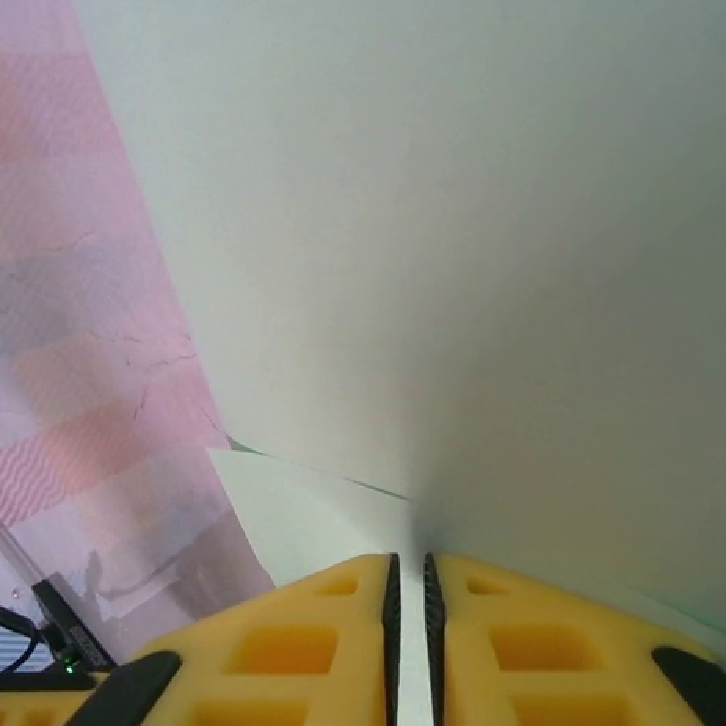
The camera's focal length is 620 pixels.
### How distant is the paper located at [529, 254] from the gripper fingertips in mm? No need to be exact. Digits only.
56

